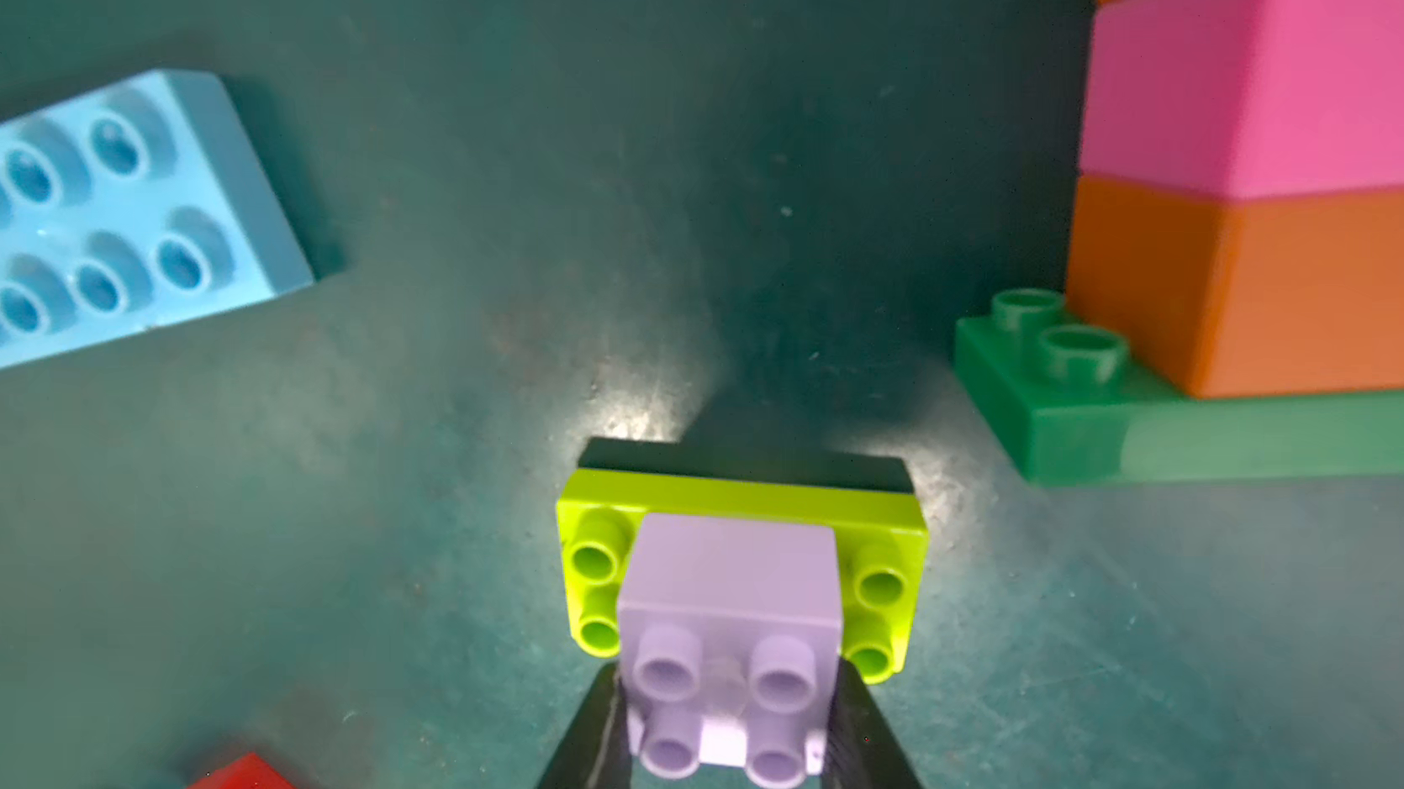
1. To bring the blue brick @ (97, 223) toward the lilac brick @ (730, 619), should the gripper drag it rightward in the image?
yes
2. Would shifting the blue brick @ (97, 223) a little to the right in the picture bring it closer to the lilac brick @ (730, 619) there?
yes
